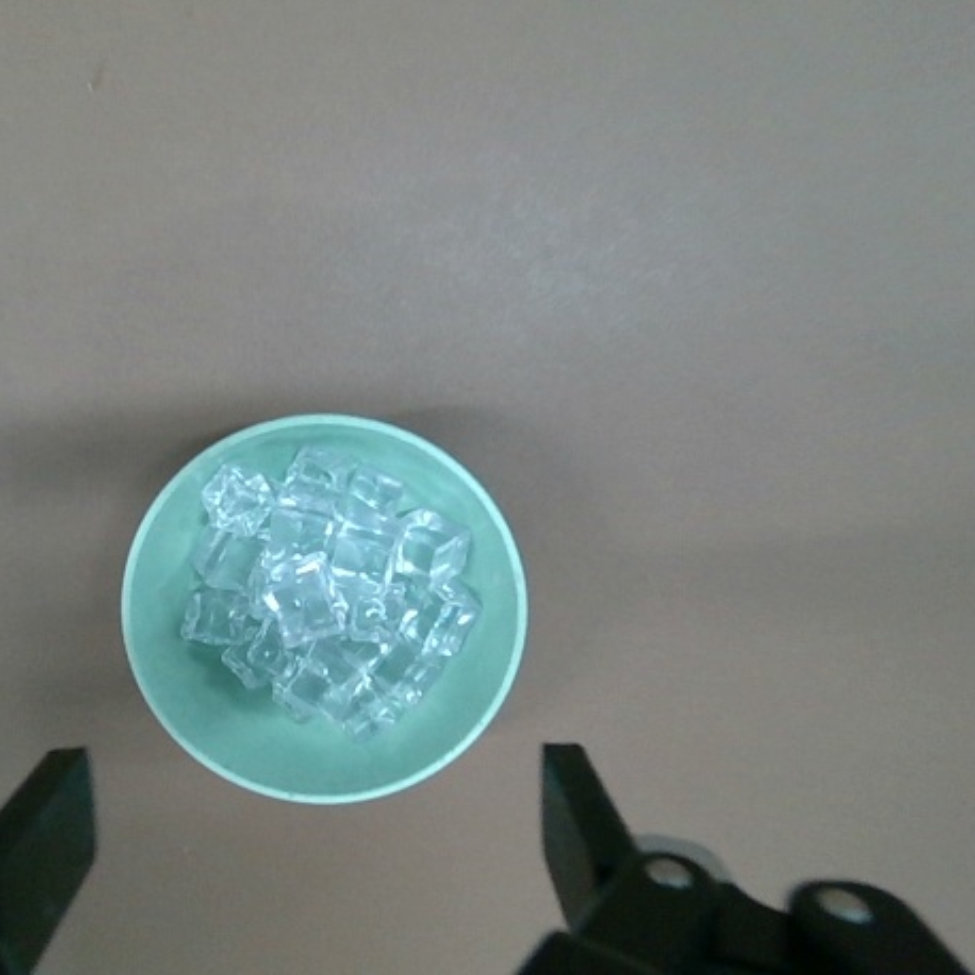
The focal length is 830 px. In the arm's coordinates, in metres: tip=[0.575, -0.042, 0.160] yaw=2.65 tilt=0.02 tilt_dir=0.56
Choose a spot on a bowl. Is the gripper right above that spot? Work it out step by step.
Bowl: at (235, 731)
Going straight down, the gripper lands at: (340, 586)
Gap right in the image ≈ -0.038 m
Gap up in the image ≈ -0.050 m
Image right, in the arm's axes = (cos(yaw), sin(yaw)) = (cos(2.65), sin(2.65)) = (-0.882, 0.472)
Image up, in the arm's axes = (-sin(yaw), cos(yaw)) = (-0.472, -0.882)
Move = gap right · image right + gap up · image up = -0.038 · (-0.882, 0.472) + (-0.050) · (-0.472, -0.882) = (0.057, 0.026) m
Goal = tip + move = (0.575, -0.042) + (0.057, 0.026) = (0.632, -0.016) m
Distance to move = √(0.057² + 0.026²) = 0.063 m
Lined up (within 0.02 m)? 0.063 ≥ 0.02, so no
